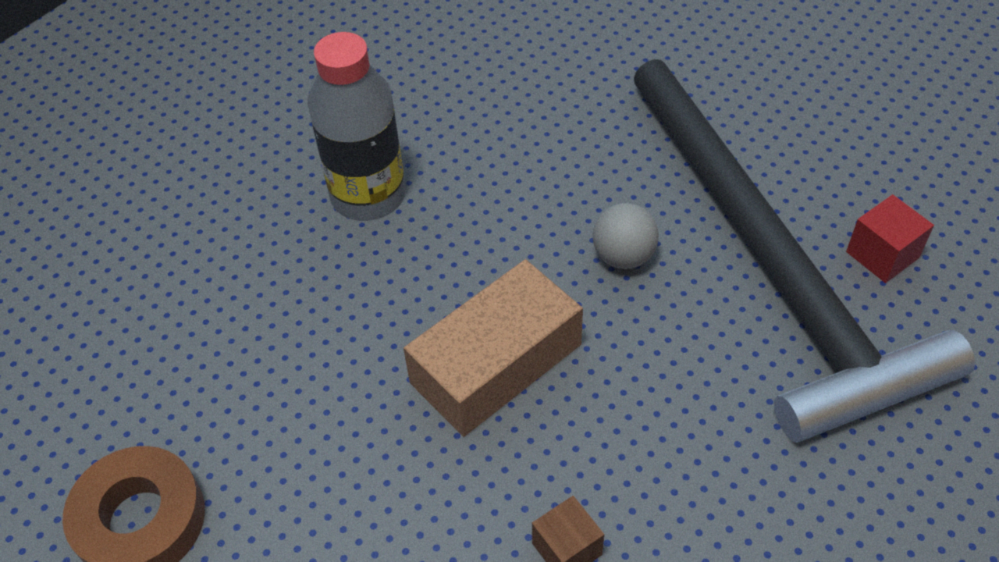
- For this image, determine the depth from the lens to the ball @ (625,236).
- Its depth is about 63.9 cm.
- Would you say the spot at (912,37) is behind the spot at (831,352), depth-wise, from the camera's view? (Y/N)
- Y.
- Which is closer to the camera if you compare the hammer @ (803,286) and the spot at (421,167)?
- Closer: the hammer @ (803,286)
